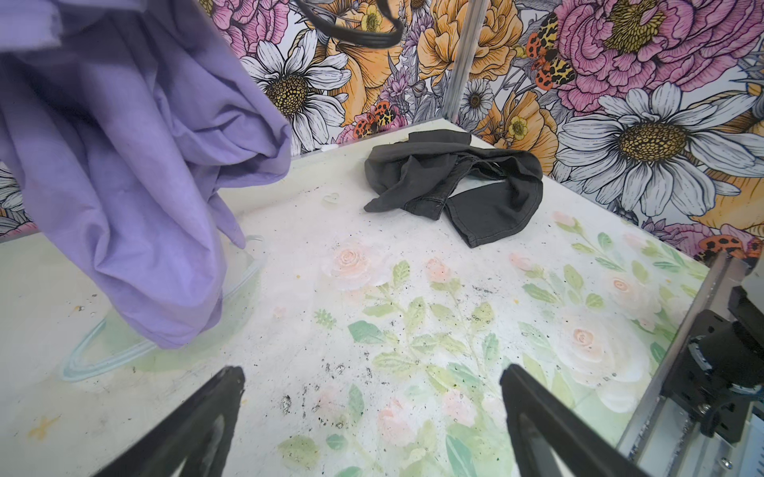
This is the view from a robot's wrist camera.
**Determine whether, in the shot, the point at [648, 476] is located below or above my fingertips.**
The point at [648, 476] appears below the fingertips in the shot.

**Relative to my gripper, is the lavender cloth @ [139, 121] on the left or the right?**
Looks like left.

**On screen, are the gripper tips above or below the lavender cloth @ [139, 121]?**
The gripper tips appear below the lavender cloth @ [139, 121] in the camera image.

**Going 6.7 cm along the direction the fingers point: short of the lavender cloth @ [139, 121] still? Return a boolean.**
true

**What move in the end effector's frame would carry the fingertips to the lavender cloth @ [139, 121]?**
The gripper should go 15.0 cm left, 6.9 cm up and 12.6 cm forward.

